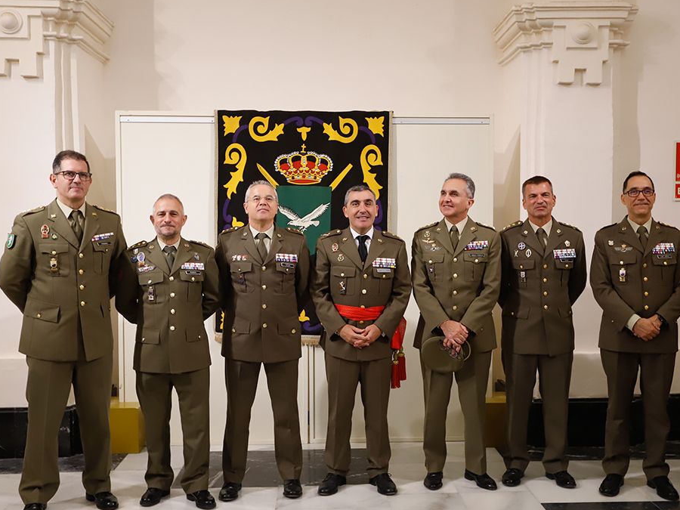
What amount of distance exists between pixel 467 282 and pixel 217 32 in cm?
303

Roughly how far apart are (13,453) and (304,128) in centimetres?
305

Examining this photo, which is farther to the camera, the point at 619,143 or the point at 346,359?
the point at 619,143

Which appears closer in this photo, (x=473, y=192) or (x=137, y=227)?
(x=473, y=192)

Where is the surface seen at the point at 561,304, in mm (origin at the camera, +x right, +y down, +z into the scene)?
(1358, 305, 4271)

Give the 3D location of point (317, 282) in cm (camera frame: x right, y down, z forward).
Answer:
(-13, 17, 425)

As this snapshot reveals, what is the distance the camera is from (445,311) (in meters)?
4.25

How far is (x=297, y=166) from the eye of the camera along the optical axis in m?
5.17

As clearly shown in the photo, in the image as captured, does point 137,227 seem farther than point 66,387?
Yes

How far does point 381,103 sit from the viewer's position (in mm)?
5807

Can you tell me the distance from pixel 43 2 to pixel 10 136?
0.94 m

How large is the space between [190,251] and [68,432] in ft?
6.13

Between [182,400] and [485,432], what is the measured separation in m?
2.00

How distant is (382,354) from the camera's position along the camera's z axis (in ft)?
13.8

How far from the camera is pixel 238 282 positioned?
4.12 metres

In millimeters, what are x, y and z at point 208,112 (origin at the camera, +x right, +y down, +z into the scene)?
(-962, -1051, 5300)

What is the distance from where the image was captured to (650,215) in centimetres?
419

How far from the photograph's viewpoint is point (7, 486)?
4.42 m

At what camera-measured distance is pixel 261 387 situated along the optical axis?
5.27 metres

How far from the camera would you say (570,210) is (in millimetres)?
5134

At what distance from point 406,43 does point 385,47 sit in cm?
17
